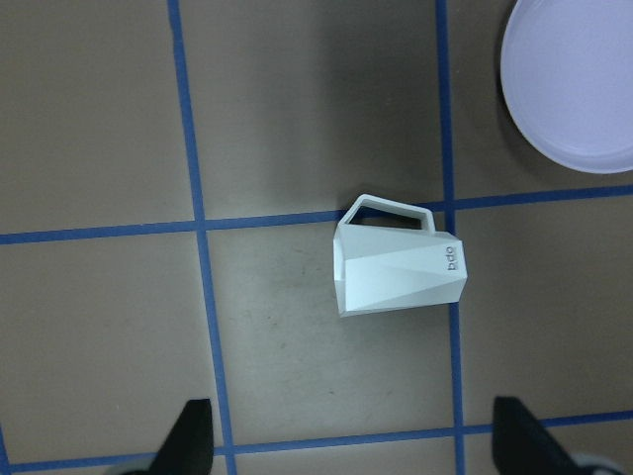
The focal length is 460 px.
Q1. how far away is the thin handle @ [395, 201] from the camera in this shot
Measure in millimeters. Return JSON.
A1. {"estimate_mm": 424}

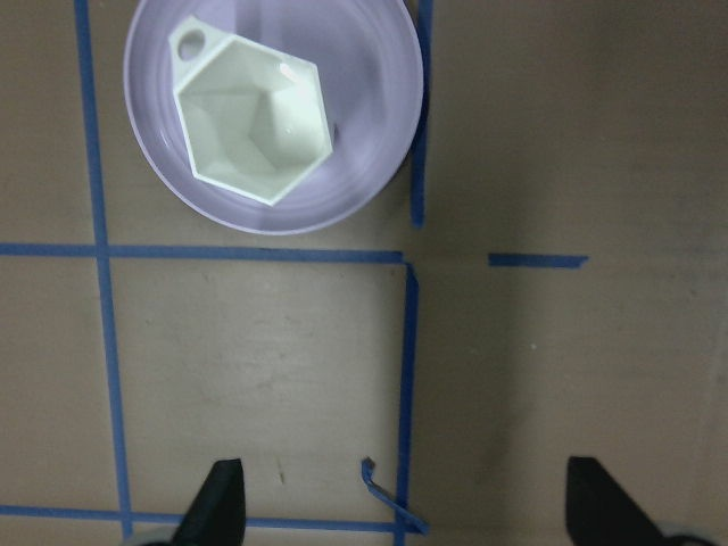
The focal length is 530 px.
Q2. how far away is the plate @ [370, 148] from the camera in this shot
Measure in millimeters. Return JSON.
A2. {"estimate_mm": 372}

